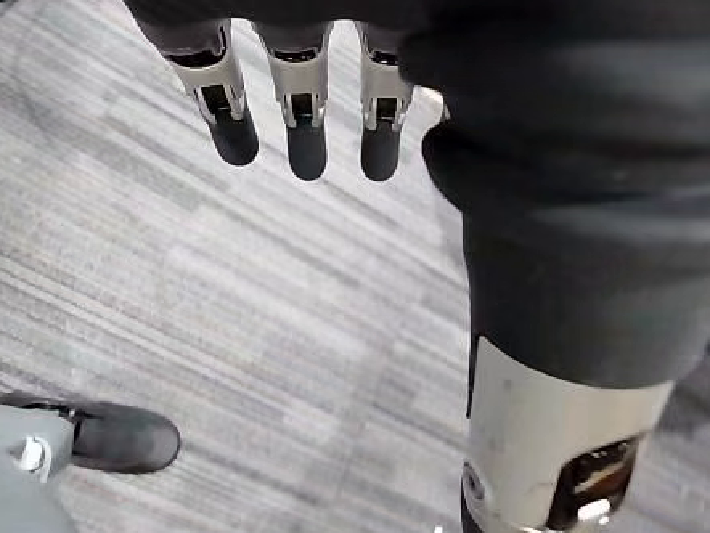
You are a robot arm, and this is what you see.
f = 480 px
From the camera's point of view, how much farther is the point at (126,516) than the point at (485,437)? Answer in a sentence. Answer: Along the optical axis, the point at (126,516) is offset behind the point at (485,437) by 0.43 m.
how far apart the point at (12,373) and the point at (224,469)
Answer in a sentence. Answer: A straight line from the point at (12,373) to the point at (224,469) would be 0.25 m long.
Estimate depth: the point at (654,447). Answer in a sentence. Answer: The camera's distance to the point at (654,447) comes out to 0.89 m.
